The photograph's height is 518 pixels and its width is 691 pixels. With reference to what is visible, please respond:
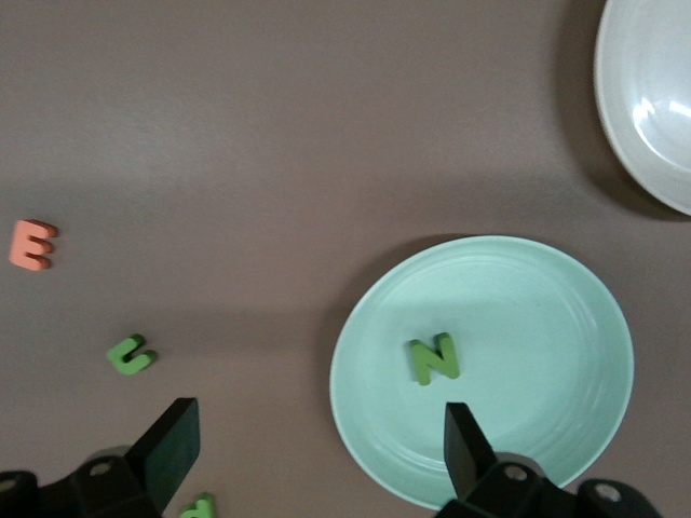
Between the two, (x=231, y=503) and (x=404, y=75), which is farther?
(x=231, y=503)

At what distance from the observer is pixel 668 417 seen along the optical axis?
1.007 ft

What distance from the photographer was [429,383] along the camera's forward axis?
288 millimetres

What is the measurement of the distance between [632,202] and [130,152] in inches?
13.04

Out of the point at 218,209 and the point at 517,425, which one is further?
the point at 517,425

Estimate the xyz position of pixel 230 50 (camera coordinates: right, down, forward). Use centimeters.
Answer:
(-7.3, -13.2, 25.7)

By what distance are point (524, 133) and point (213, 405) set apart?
28.6 centimetres

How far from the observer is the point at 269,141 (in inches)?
10.55

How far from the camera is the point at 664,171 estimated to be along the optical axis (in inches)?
10.19

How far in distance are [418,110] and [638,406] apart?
0.875 ft

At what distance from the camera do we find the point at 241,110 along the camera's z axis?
0.264 meters

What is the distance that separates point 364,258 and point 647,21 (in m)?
0.219

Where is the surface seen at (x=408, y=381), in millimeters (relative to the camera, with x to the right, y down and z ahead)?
(43, 84, 297)

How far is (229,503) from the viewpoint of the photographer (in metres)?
0.325

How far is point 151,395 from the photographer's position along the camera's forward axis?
30.6 cm

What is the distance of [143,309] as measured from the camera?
0.292 metres

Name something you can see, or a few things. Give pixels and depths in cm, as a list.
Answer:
- mint green plate (540, 312): 28.5 cm
- beige plate (649, 96): 25.5 cm

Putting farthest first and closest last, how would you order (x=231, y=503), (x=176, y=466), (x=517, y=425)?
(x=231, y=503) > (x=517, y=425) > (x=176, y=466)
